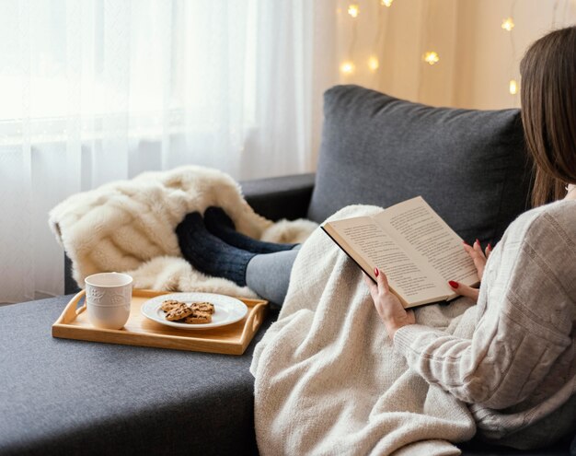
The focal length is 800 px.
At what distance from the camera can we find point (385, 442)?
130 cm

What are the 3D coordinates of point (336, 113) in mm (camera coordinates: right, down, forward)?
(146, -344, 2402)

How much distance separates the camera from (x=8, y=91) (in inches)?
89.6

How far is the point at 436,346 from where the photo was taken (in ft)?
4.45

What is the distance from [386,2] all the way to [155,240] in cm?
140

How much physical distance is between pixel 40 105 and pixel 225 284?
0.85 meters

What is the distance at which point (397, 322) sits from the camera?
4.93 ft

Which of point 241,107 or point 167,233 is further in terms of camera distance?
point 241,107

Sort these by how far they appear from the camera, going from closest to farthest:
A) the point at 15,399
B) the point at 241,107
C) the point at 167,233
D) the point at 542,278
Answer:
the point at 542,278 → the point at 15,399 → the point at 167,233 → the point at 241,107

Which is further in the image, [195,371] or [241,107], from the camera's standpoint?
[241,107]

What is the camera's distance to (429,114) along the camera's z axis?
2170mm

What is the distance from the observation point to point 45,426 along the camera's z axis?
134 cm

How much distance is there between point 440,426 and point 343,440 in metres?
0.16

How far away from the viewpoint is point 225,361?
1616 millimetres

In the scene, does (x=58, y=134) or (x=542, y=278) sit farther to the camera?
(x=58, y=134)

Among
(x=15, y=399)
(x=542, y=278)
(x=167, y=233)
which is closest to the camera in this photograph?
(x=542, y=278)

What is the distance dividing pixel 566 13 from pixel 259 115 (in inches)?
42.3

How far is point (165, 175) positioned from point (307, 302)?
2.36ft

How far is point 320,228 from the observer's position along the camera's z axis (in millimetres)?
1751

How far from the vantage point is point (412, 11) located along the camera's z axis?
305cm

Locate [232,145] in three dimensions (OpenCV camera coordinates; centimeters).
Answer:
(-19, -29, 277)

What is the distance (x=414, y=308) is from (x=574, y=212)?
0.45 meters

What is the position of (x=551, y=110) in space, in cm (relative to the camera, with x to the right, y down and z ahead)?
(41, -18, 125)
